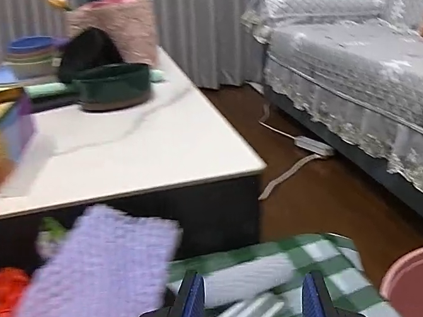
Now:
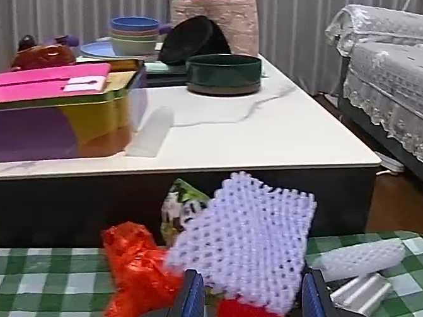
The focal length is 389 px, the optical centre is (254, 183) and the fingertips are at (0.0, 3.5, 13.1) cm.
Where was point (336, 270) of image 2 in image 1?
[218, 295]
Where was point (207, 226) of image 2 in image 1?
[57, 274]
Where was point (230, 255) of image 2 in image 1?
[78, 305]
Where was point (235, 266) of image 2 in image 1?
[82, 316]
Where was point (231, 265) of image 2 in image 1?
[78, 315]
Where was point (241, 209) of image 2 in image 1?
[95, 250]
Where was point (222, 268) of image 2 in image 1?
out of view
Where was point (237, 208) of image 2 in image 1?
[91, 249]
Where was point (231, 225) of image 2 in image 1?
[82, 270]
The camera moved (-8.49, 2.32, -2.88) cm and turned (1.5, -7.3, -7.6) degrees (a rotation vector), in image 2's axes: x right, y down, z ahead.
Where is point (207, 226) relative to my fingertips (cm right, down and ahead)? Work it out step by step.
Same point in image 1: (57, 274)
Lens distortion: too large to triangulate
Depth by eye ≈ 30.2 cm
Right of the camera = (x − centre x) × depth ÷ focal length = (207 − 254) × 30.2 ÷ 389 = -3.6 cm
Down from the camera = (y − centre y) × depth ÷ focal length = (226 − 183) × 30.2 ÷ 389 = 3.3 cm
Offset = (right, down, depth) − fingertips = (-3.6, 3.3, 30.2) − (0.0, 3.5, 13.1) = (-3.6, -0.2, 17.1) cm
Between the fingers? no
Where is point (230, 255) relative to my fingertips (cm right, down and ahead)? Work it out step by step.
Same point in image 1: (78, 305)
Lens distortion: too large to triangulate
Depth by eye ≈ 28.1 cm
Right of the camera = (x − centre x) × depth ÷ focal length = (230 − 254) × 28.1 ÷ 389 = -1.7 cm
Down from the camera = (y − centre y) × depth ÷ focal length = (255 − 183) × 28.1 ÷ 389 = 5.2 cm
Offset = (right, down, depth) − fingertips = (-1.7, 5.2, 28.1) − (0.0, 3.5, 13.1) = (-1.7, 1.7, 15.0) cm
Between the fingers? no
